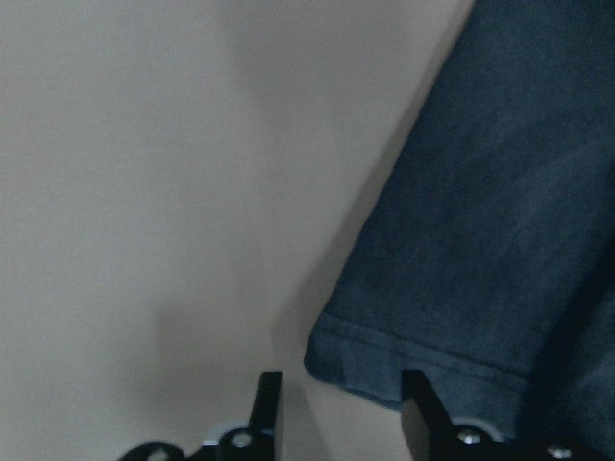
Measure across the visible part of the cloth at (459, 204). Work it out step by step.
Physical span ≈ 15.9 cm
Opposite edges: (459, 38), (459, 416)
Span in pixels = 416 - 38 = 378 px
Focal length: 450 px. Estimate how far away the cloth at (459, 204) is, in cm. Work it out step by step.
Depth = focal length × physical span / span in pixels = 450 × 15.9 / 378 = 18.9 cm
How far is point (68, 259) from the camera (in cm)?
15.8
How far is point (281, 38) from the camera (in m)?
0.172
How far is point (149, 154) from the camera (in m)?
0.164
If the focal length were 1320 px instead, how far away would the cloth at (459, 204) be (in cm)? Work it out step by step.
Depth = focal length × physical span / span in pixels = 1320 × 15.9 / 378 = 55.5 cm
